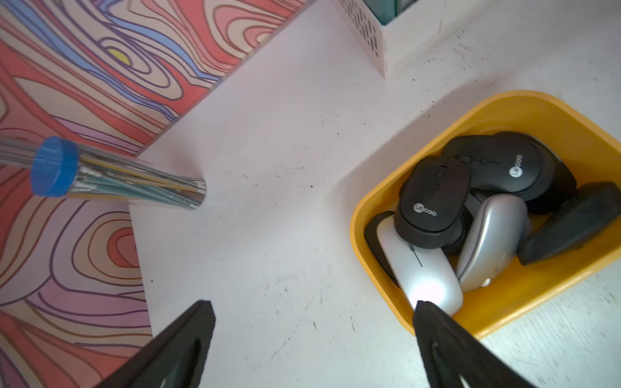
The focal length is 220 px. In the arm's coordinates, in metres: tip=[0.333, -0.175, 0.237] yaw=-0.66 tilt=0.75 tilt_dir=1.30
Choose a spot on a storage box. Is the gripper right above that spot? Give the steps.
Storage box: at (533, 113)
Going straight down, the gripper lands at: (367, 264)
Offset right in the picture ≈ 0.190 m
Offset up in the picture ≈ 0.154 m
Picture right, in the arm's axes = (cos(yaw), sin(yaw)) = (cos(-0.66), sin(-0.66)) = (0.790, -0.613)
Picture up, in the arm's axes = (-sin(yaw), cos(yaw)) = (0.613, 0.790)
Move = offset right * picture right + offset up * picture up = 0.190 * (0.790, -0.613) + 0.154 * (0.613, 0.790) = (0.245, 0.005) m
New position = tip + move = (0.333, -0.175) + (0.245, 0.005) = (0.578, -0.170) m
Distance to move = sqrt(0.245^2 + 0.005^2) = 0.245 m
Lined up (within 0.02 m)? 0.245 >= 0.02, so no
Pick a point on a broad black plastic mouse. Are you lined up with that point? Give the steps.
Broad black plastic mouse: at (430, 208)
Going straight down, the gripper lands at: (367, 264)
Offset right in the picture ≈ 0.074 m
Offset up in the picture ≈ 0.059 m
Picture right, in the arm's axes = (cos(yaw), sin(yaw)) = (cos(-0.66), sin(-0.66)) = (0.790, -0.613)
Picture up, in the arm's axes = (-sin(yaw), cos(yaw)) = (0.613, 0.790)
Move = offset right * picture right + offset up * picture up = 0.074 * (0.790, -0.613) + 0.059 * (0.613, 0.790) = (0.095, 0.001) m
New position = tip + move = (0.333, -0.175) + (0.095, 0.001) = (0.428, -0.174) m
Distance to move = sqrt(0.095^2 + 0.001^2) = 0.095 m
Lined up (within 0.02 m)? 0.095 >= 0.02, so no
